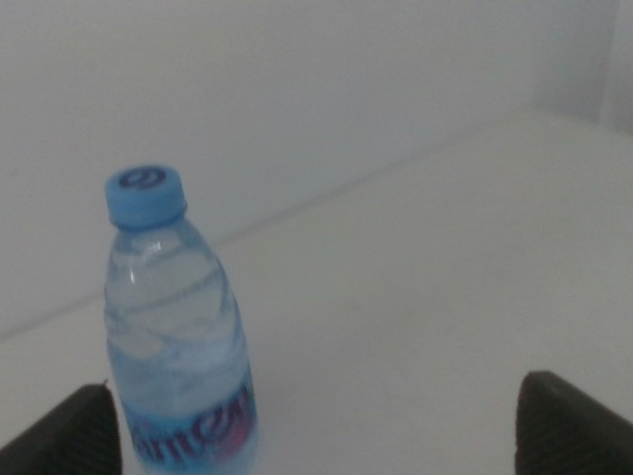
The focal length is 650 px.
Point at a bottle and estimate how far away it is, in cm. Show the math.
Location: (176, 404)
Endpoints: (108, 345), (240, 316)
Apparent span = sqrt((240 - 108)^2 + (345 - 316)^2) = 135 px
Physical span: about 6.3 cm
Depth = focal length * physical span / apparent span = 650 * 6.3 / 135 = 30.3 cm
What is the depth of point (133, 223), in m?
0.264
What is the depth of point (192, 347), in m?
0.294
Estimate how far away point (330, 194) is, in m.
0.586
